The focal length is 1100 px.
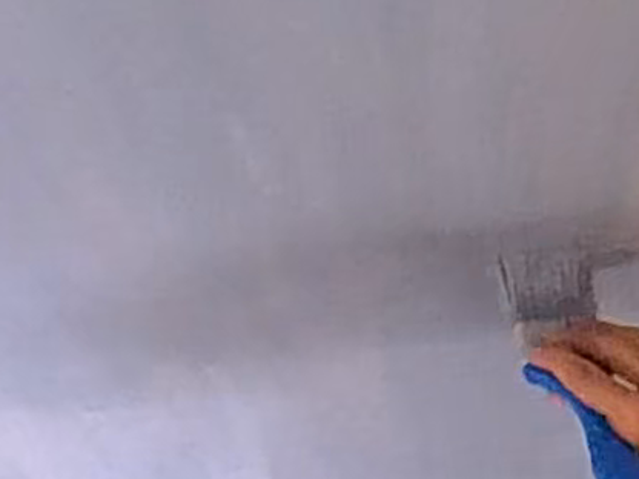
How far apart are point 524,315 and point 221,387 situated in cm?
18.8

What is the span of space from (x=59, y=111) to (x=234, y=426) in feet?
1.099

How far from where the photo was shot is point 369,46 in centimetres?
43.7

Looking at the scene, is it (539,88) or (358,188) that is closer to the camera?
(539,88)

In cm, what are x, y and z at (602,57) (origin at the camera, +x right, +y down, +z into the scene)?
(12.1, -7.8, 46.2)

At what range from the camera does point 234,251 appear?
0.549 meters

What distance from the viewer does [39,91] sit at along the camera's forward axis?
42.5cm

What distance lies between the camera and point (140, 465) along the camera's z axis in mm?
755

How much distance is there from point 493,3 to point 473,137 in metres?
0.086

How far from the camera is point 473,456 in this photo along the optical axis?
88.8cm

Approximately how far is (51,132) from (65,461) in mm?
335

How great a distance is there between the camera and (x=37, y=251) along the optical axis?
0.518 metres

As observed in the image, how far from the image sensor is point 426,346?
0.681 metres

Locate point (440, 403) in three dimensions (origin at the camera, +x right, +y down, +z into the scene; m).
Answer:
(0.085, 0.115, 0.771)

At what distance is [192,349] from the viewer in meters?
0.630

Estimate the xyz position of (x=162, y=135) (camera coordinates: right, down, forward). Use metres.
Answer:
(-0.062, -0.042, 0.457)

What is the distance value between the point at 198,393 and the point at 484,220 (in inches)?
8.42

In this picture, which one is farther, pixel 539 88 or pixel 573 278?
pixel 573 278

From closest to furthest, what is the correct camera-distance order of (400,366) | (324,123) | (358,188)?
1. (324,123)
2. (358,188)
3. (400,366)

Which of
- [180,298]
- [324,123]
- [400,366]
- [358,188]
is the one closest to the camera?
[324,123]

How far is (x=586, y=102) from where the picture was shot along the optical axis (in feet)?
1.601
